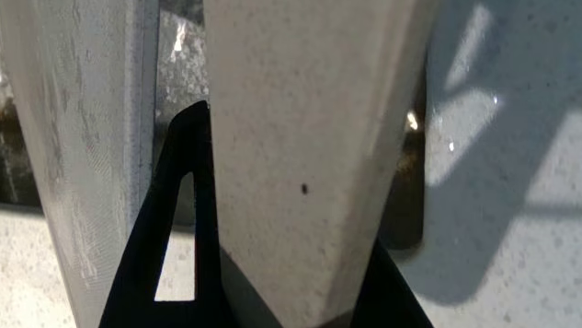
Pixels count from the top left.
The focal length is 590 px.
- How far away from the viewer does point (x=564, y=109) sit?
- 0.280 m
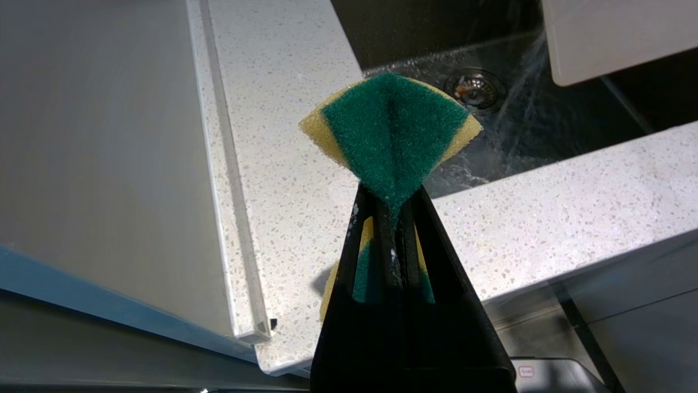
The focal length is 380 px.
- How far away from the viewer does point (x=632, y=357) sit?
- 0.816 m
